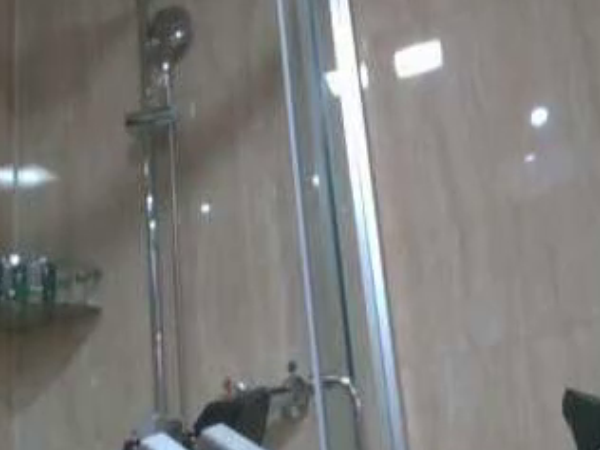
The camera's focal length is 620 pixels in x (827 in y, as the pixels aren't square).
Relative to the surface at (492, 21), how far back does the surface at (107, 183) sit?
16.3cm
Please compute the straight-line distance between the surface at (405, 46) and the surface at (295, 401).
51.5cm
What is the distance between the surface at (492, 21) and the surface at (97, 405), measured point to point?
87.9cm
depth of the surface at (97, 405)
116.6cm
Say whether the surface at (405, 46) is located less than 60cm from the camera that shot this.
no
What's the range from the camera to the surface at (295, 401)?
105.6cm
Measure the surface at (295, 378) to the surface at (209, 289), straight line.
20.8cm
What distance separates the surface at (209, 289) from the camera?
115.1cm
